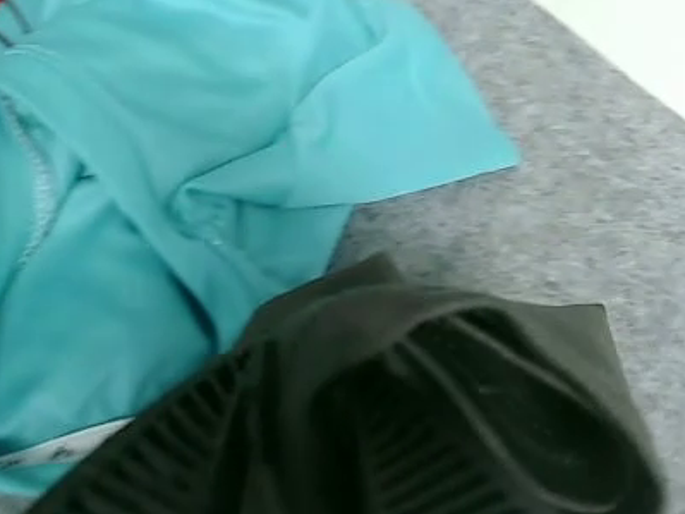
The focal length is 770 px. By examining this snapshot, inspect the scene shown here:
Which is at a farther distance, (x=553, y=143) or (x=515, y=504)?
(x=553, y=143)

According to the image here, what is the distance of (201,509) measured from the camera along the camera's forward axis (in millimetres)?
93

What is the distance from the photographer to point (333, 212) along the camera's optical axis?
265 millimetres

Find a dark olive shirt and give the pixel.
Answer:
(507, 391)

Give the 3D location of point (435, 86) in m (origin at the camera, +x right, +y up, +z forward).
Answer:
(0.037, 0.067, 0.301)

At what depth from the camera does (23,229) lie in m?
0.223

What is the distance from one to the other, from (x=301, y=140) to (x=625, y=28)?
17.2 centimetres

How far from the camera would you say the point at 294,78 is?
11.12 inches

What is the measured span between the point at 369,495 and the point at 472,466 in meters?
0.013

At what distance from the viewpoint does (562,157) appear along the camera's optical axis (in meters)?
0.311

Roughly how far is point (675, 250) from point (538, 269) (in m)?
0.058

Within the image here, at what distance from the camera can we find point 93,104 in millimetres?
236

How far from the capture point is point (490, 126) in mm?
305

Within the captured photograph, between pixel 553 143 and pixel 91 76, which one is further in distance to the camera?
pixel 553 143

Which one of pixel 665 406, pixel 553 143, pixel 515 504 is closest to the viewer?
pixel 515 504

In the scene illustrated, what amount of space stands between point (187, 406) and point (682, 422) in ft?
0.652

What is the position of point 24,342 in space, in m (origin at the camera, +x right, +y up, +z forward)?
(-0.088, -0.024, 0.222)

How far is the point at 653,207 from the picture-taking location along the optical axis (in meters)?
0.301
